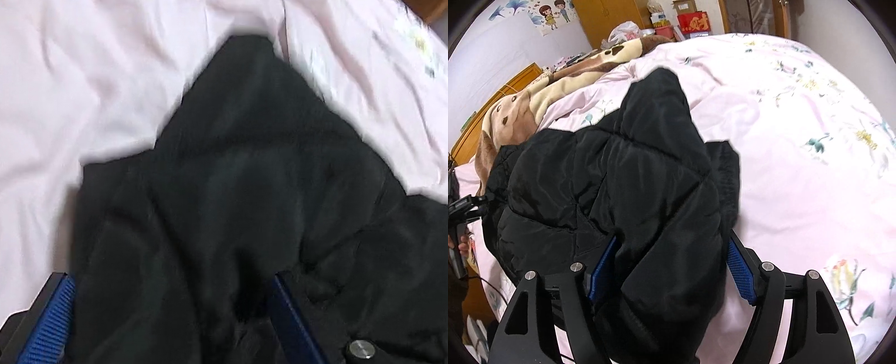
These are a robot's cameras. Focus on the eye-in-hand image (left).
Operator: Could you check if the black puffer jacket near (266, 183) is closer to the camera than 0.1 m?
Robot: No
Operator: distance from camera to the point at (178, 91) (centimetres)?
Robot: 35
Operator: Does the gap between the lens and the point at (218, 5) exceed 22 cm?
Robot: Yes
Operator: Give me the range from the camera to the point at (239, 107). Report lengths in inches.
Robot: 8
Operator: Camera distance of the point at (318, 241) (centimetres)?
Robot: 21
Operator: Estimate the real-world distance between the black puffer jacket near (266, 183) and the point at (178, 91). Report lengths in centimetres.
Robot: 19
